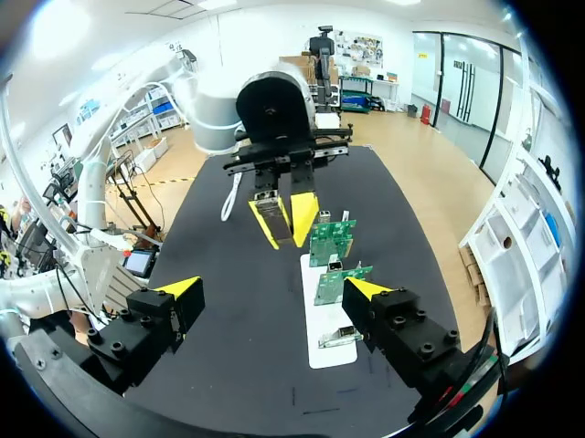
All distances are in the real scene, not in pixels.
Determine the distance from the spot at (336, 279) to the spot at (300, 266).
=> 0.162 meters
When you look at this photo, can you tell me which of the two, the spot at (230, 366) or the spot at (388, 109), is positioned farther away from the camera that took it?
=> the spot at (388, 109)
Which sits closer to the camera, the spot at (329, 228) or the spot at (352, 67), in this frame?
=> the spot at (329, 228)
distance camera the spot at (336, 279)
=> 0.219 meters
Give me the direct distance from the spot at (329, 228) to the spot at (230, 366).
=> 0.284 meters
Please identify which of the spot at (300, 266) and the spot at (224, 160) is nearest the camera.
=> the spot at (300, 266)
